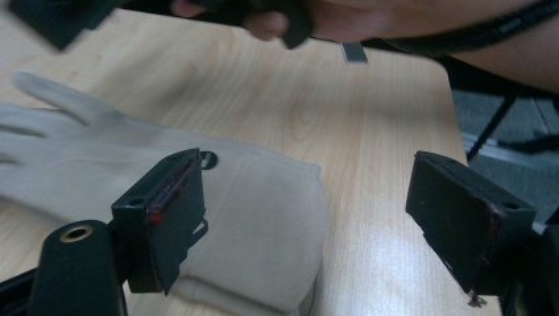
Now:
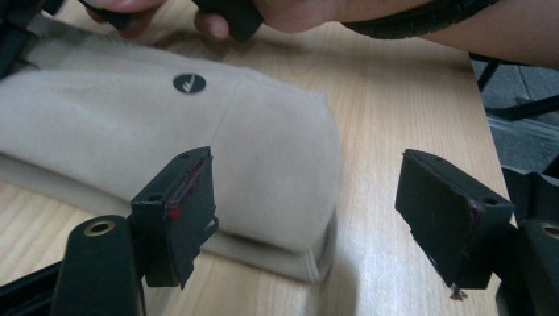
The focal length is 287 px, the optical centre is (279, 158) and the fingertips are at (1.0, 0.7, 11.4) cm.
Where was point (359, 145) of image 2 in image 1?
[350, 207]
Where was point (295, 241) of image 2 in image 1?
[282, 302]
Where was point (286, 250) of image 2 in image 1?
[274, 309]
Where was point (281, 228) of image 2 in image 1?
[268, 289]
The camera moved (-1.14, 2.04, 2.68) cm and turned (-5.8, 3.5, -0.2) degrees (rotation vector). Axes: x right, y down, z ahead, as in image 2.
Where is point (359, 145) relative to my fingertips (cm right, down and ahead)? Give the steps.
Match in image 1: (350, 207)
Lens distortion: small
With the camera's turn undone = (350, 207) rotated by (5.8, -3.5, 0.2) degrees = (331, 177)
Shift in y = 177 - 145 = 32 px
Pixels from centre = 177 - 158 = 19 px
Depth = (focal length * move down - pixels from centre * move ahead) / shift = (287 * 2.04 - 19 * 2.68) / 32 = (585.48 - 50.92) / 32 = 534.56 / 32 = 16.7 cm
Right of the camera = (x - centre x) * depth / focal length = (359 - 279) * 16.7 / 287 = 4.7 cm
Down from the camera = (y - centre y) * depth / focal length = (145 - 158) * 16.7 / 287 = -0.8 cm
Offset = (right, down, depth) - fingertips = (4.7, -0.8, 16.7) - (1.0, 0.7, 11.4) = (3.7, -1.5, 5.3) cm
Would closing now pinch that exact spot? no
